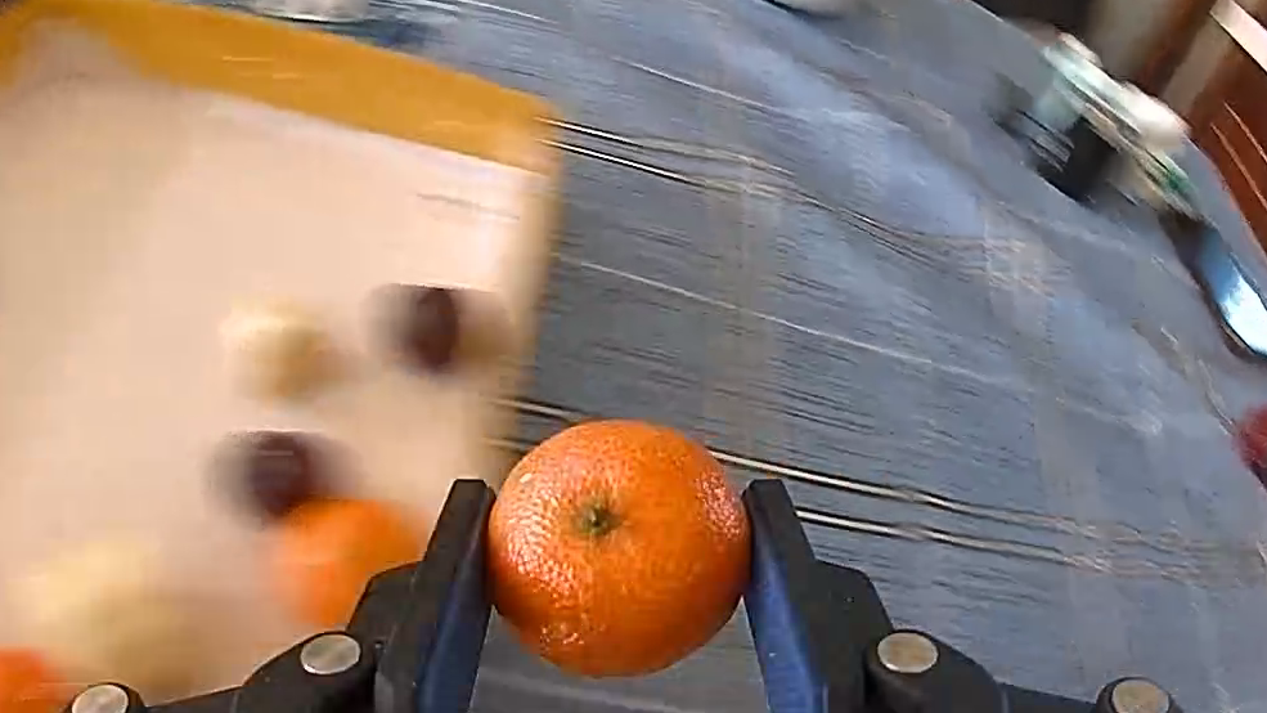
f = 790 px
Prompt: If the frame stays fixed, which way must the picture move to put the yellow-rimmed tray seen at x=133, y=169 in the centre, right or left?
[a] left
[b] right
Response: [b]

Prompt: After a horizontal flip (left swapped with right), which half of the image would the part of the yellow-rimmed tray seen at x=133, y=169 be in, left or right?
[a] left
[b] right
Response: [b]

